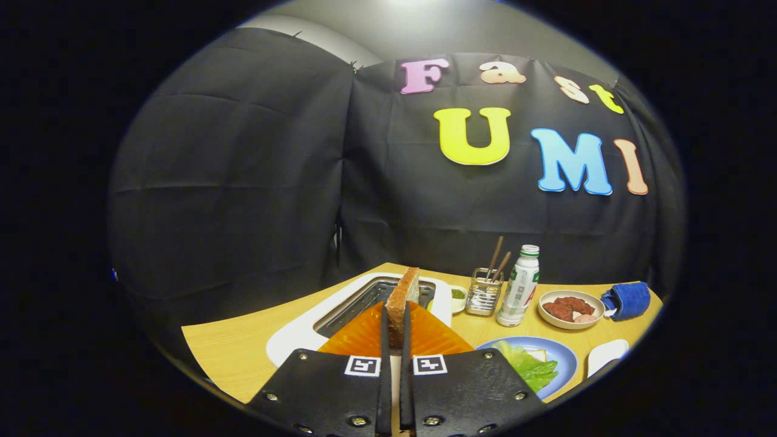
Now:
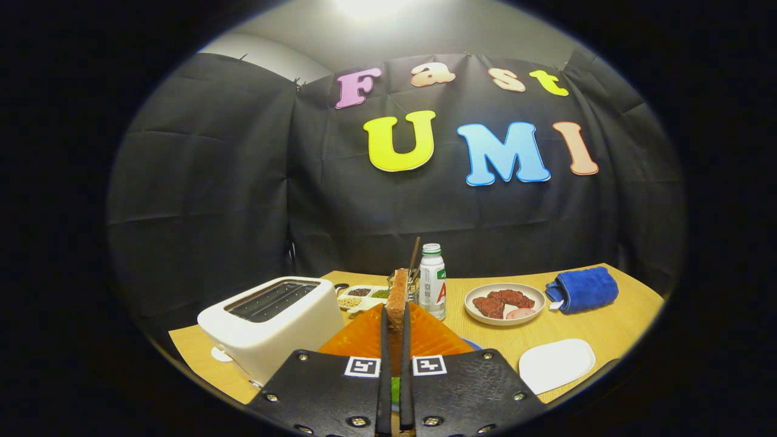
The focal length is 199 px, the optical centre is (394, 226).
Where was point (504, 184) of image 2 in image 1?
[572, 193]
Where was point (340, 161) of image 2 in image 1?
[408, 147]
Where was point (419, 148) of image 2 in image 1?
[494, 144]
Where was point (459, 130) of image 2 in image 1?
[532, 132]
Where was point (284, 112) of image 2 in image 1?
[342, 92]
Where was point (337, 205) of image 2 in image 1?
[401, 193]
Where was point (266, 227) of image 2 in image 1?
[315, 209]
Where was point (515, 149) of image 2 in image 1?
[584, 160]
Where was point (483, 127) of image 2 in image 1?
[555, 133]
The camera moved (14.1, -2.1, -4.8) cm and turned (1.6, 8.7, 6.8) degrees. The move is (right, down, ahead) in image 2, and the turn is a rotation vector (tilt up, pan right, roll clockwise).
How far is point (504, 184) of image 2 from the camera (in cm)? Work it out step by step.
Same point in image 1: (572, 193)
Lens distortion: too large to triangulate
Estimated depth ≈ 66.0 cm
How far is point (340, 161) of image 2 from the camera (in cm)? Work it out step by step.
Same point in image 1: (408, 147)
Lens distortion: too large to triangulate
Estimated depth ≈ 84.3 cm
